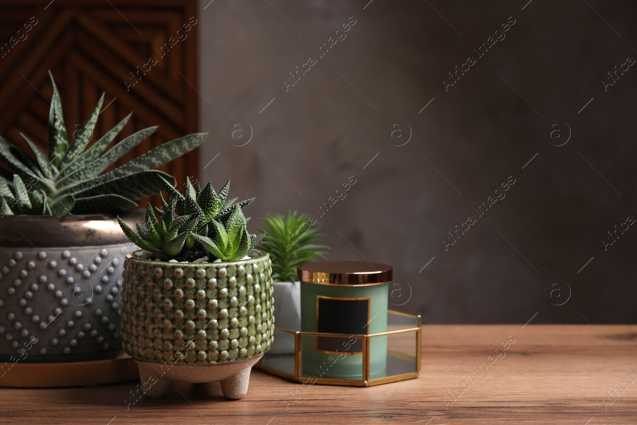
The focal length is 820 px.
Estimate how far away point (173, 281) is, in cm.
62.1
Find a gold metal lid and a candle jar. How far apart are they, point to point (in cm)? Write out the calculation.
Gold metal lid: at (344, 273), depth ≈ 68.4 cm
Candle jar: at (344, 315), depth ≈ 69.0 cm
Gap in the image plane ≈ 3.6 cm
Depth gap = 69.0 − 68.4 = 0.6 cm
Total distance = √(gap in the image plane² + depth gap²) = √(3.6² + 0.6²) = 3.6 cm
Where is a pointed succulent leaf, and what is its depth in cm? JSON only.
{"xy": [162, 153], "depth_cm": 73.4}
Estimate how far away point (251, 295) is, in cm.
64.0
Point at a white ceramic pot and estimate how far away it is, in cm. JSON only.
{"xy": [286, 315], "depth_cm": 76.1}
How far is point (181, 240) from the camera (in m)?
0.628
